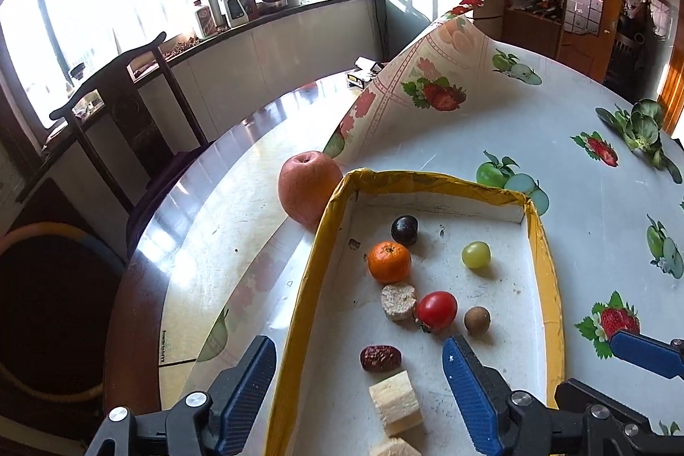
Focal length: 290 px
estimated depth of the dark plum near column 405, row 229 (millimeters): 256
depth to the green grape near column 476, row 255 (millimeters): 237
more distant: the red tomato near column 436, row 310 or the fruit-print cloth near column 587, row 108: fruit-print cloth
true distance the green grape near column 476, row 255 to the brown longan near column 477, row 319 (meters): 0.060
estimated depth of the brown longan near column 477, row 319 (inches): 8.1
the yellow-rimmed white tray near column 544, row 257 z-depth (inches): 8.4
